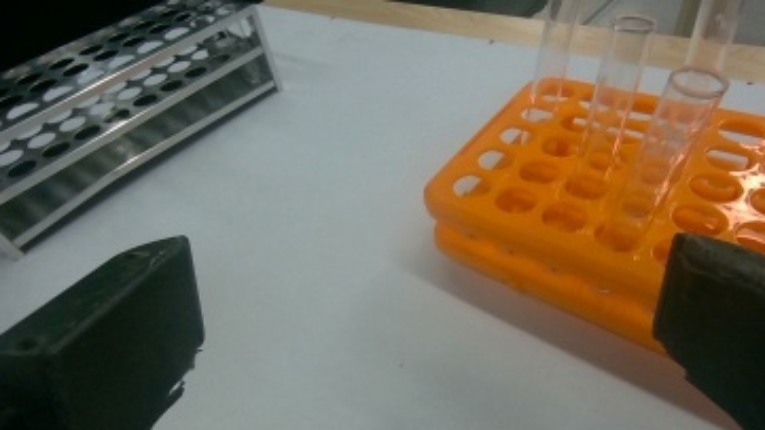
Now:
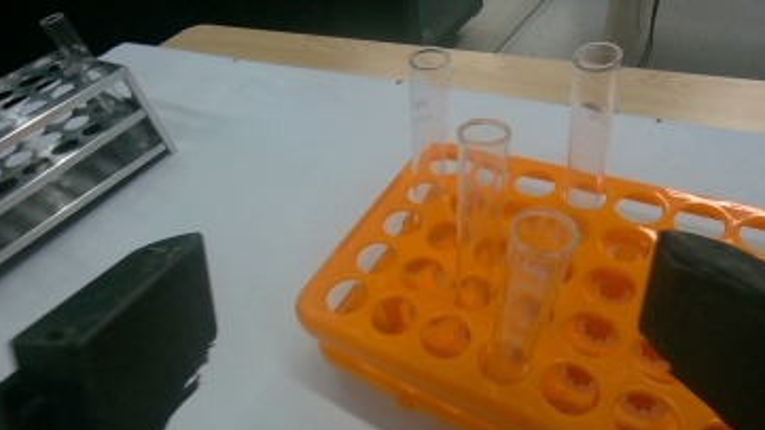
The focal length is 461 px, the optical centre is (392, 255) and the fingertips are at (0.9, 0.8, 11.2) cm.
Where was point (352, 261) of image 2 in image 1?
[474, 161]
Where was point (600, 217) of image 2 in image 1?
[706, 137]
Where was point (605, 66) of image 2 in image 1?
out of view
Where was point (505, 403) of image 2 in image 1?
[618, 267]
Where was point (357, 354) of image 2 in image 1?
[479, 231]
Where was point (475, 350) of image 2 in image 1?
[592, 228]
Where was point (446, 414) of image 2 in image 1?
[554, 292]
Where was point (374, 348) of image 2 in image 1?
[497, 223]
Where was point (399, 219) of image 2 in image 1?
[515, 132]
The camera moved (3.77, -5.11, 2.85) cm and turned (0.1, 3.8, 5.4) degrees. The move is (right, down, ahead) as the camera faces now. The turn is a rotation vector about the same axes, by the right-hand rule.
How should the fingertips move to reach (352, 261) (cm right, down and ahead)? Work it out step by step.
Match in image 1: (474, 161)
Lens distortion: small
Without the rotation = (474, 161) rotated by (-0.1, -3.8, -5.4) degrees = (434, 157)
Shift in y = 157 - 261 = -104 px
Pixels from centre = 157 - 255 = -98 px
Depth = (focal length * move down - pixels from centre * move ahead) / shift = (461 * (-5.11) - (-98) * 2.85) / (-104) = (-2355.71 - (-279.3)) / (-104) = -2076.41 / (-104) = 20.0 cm
Right of the camera = (x - centre x) * depth / focal length = (352 - 392) * 20.0 / 461 = -1.7 cm
Down from the camera = (y - centre y) * depth / focal length = (261 - 255) * 20.0 / 461 = 0.3 cm
Offset = (right, down, depth) - fingertips = (-1.7, 0.3, 20.0) - (0.9, 0.8, 11.2) = (-2.6, -0.5, 8.8) cm
Between the fingers? no
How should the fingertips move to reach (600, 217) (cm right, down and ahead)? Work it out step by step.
Match in image 1: (706, 137)
Lens distortion: small
Without the rotation = (706, 137) rotated by (-0.1, -3.8, -5.4) degrees = (651, 116)
Shift in y = 116 - 217 = -101 px
Pixels from centre = 116 - 255 = -139 px
Depth = (focal length * move down - pixels from centre * move ahead) / shift = (461 * (-5.11) - (-139) * 2.85) / (-101) = (-2355.71 - (-396.15)) / (-101) = -1959.56 / (-101) = 19.4 cm
Right of the camera = (x - centre x) * depth / focal length = (600 - 392) * 19.4 / 461 = 8.8 cm
Down from the camera = (y - centre y) * depth / focal length = (217 - 255) * 19.4 / 461 = -1.6 cm
Offset = (right, down, depth) - fingertips = (8.8, -1.6, 19.4) - (0.9, 0.8, 11.2) = (7.9, -2.4, 8.2) cm
Between the fingers? no
